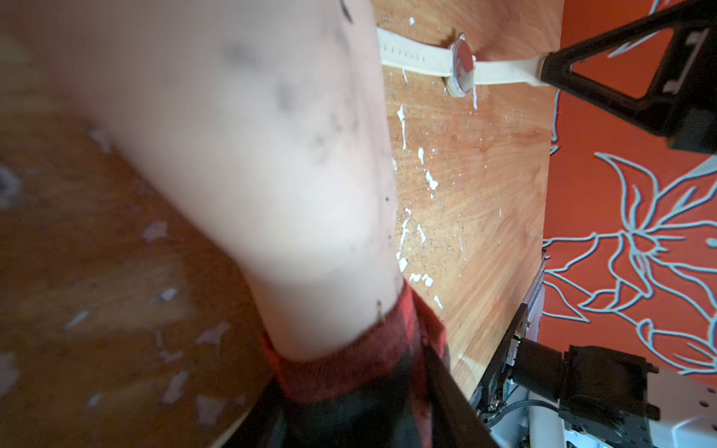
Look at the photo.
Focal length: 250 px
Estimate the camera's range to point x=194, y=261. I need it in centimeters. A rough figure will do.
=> It's 7 cm away.
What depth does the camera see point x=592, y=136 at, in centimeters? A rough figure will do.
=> Estimated at 51 cm.
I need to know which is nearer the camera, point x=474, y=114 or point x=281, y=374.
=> point x=281, y=374
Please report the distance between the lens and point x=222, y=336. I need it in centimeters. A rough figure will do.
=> It's 8 cm away.
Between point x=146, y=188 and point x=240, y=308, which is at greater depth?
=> I'd go with point x=240, y=308.
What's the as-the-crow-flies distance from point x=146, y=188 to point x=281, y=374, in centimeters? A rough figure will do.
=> Straight line: 6 cm.
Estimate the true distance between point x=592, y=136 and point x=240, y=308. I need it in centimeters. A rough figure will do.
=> Somewhere around 69 cm.
